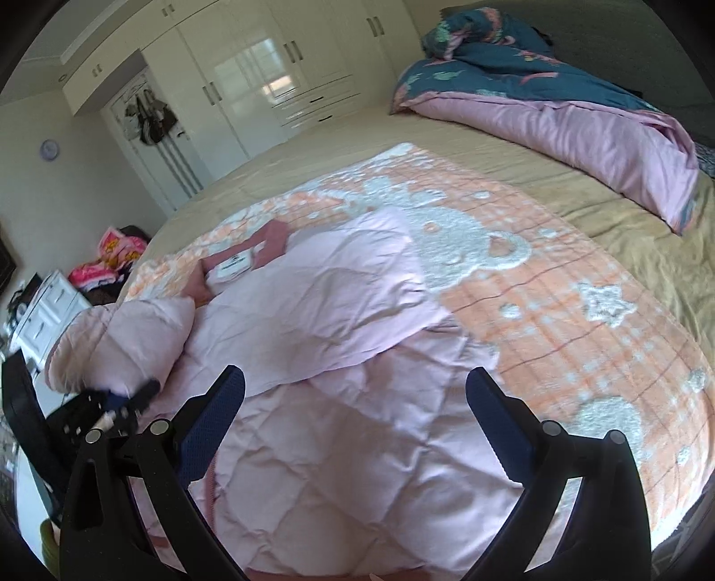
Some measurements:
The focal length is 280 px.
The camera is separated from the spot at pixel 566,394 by 6.2 in.
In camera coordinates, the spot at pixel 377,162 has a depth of 24.2 in.
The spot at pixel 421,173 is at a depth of 19.3 in.
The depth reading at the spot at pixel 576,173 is 13.5 in.
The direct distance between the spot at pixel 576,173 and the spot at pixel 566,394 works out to 16.8 in.
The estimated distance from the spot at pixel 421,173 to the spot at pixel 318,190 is 8.7 in.
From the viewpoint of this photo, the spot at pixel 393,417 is 7.2 in away.
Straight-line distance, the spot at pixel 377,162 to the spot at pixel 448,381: 22.8 in.
